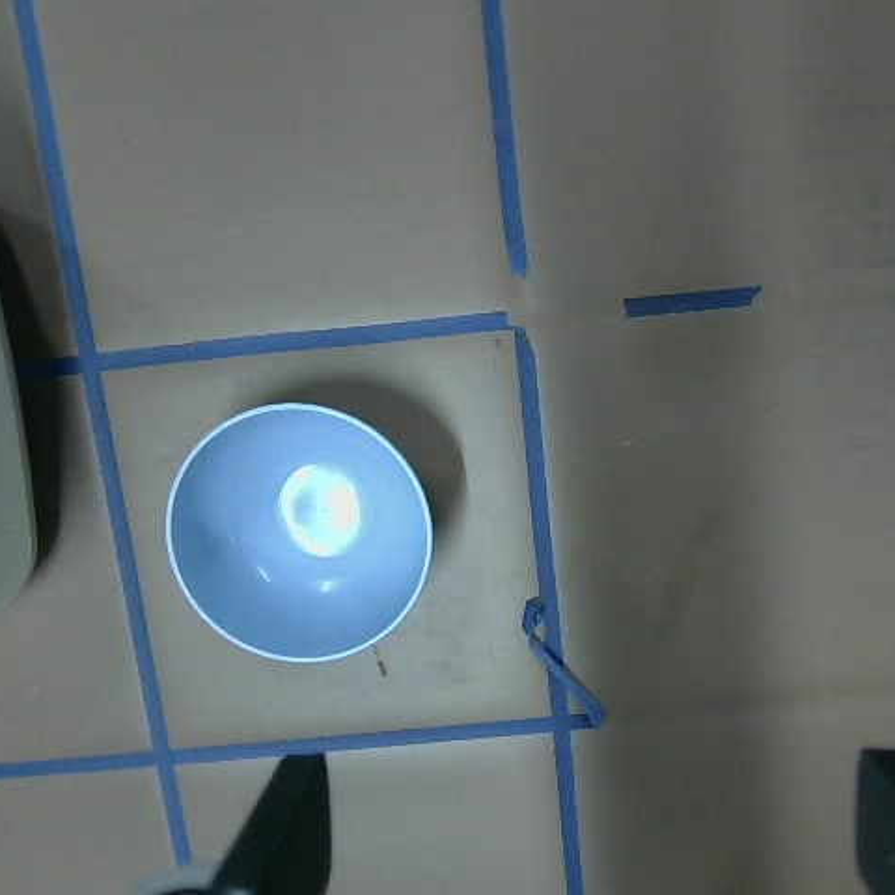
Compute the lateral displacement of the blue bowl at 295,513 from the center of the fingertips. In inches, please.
left by 5.8 in
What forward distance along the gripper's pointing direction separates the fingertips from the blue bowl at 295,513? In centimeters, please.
33.3 cm
